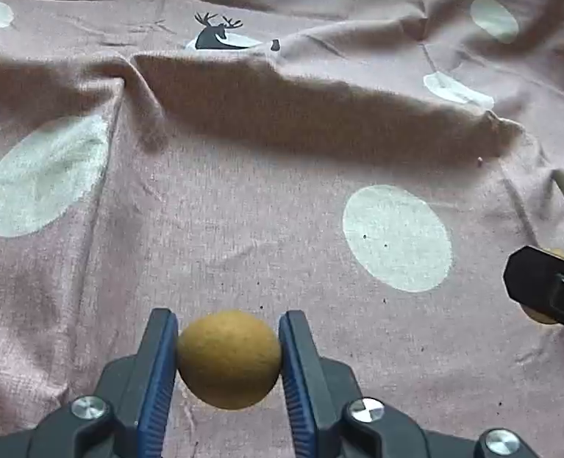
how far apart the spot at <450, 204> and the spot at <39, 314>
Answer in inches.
9.1
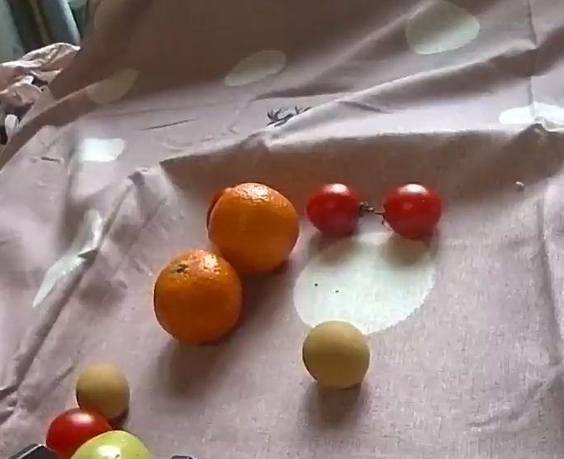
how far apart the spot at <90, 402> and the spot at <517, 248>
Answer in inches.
8.1
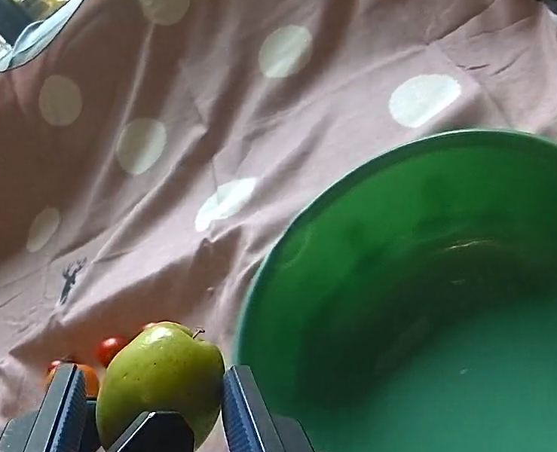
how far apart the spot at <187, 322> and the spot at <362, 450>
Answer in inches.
7.0
